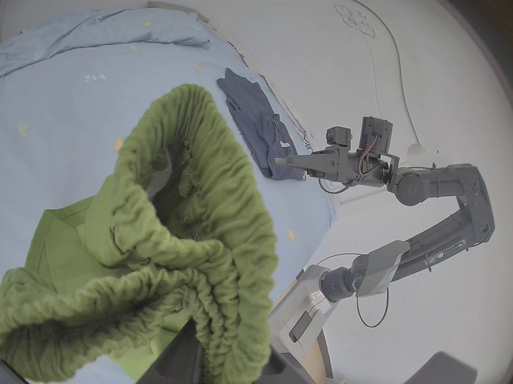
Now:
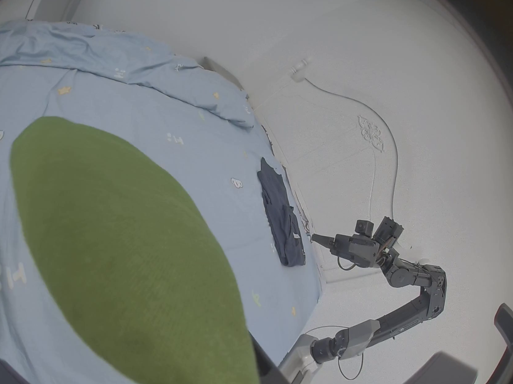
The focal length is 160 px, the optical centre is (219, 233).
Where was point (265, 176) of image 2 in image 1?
[230, 83]
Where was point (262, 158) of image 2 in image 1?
[227, 69]
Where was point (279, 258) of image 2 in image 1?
[260, 169]
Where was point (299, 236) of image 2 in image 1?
[290, 145]
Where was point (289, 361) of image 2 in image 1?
[291, 299]
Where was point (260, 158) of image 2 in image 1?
[224, 68]
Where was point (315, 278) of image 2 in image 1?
[324, 197]
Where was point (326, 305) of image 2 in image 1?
[343, 230]
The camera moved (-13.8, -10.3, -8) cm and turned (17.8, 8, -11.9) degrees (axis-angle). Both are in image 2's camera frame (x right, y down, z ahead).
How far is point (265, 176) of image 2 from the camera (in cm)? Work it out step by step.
In image 1: (230, 83)
Lens distortion: too large to triangulate
Depth ≈ 63.1 cm
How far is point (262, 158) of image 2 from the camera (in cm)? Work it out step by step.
In image 1: (227, 69)
Lens distortion: too large to triangulate
Depth ≈ 71.3 cm
